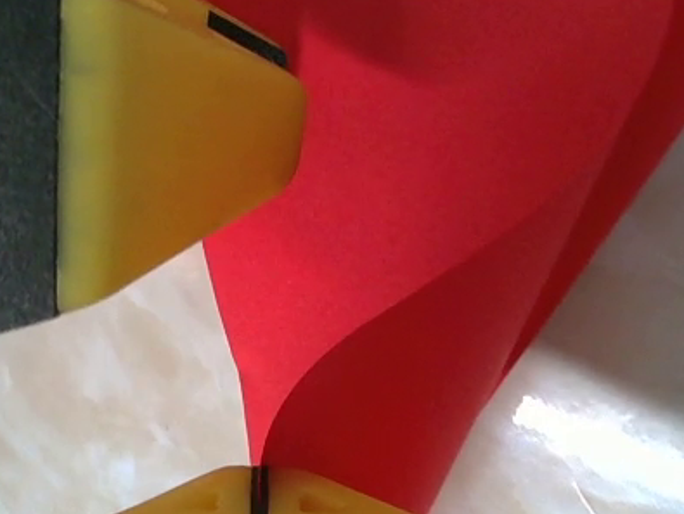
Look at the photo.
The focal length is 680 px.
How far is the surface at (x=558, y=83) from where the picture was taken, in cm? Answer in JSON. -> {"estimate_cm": 10.2}
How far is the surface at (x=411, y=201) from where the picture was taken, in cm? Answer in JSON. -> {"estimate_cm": 11.8}
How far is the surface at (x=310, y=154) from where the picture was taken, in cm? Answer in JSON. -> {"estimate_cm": 12.5}
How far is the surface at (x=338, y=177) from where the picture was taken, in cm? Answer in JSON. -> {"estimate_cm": 12.4}
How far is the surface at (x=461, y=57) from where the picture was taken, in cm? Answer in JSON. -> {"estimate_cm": 10.7}
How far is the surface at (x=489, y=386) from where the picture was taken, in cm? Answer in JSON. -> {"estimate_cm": 11.9}
